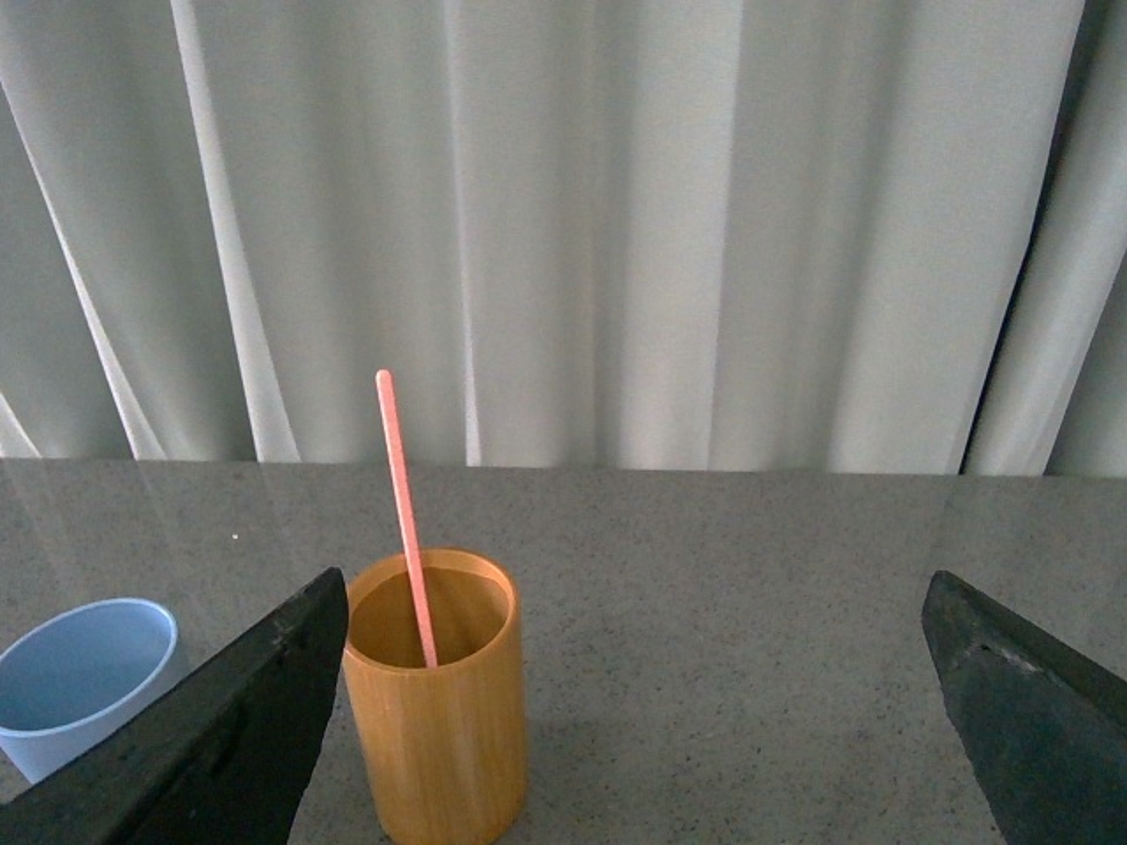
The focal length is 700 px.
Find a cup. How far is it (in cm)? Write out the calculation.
Location: (441, 729)
Endpoints: (351, 702), (521, 693)
Size in the image = sqrt((521 - 351)**2 + (702 - 693)**2) = 170 px
Actual size ~ 7.4 cm
Distance from the camera = focal length * actual size / size in the image = 700 * 7.4 / 170 = 30.5 cm
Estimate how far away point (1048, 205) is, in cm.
54.1
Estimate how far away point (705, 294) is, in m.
0.562
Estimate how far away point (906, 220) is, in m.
0.535
